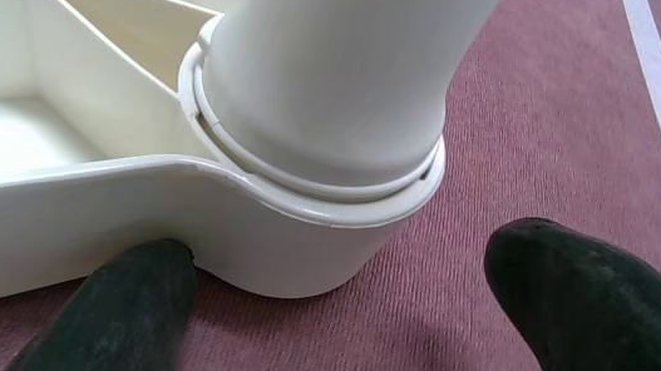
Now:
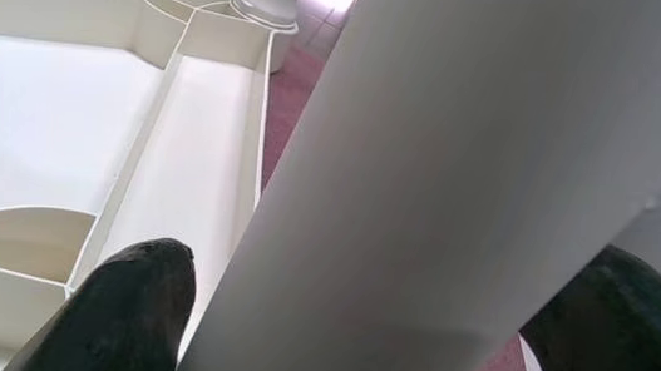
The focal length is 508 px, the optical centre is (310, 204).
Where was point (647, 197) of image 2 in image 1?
moved
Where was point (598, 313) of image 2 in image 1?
on the gripper
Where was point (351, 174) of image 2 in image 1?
out of view
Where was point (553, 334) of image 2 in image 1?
on the gripper
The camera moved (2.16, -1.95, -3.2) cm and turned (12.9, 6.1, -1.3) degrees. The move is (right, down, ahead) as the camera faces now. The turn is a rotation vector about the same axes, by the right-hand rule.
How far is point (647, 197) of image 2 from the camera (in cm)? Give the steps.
Match in image 1: it moved, so can't triangulate
Depth ≈ 5.6 cm
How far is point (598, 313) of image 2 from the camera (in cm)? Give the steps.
Match in image 1: it moves with the camera, so can't triangulate
Depth ≈ 7.0 cm
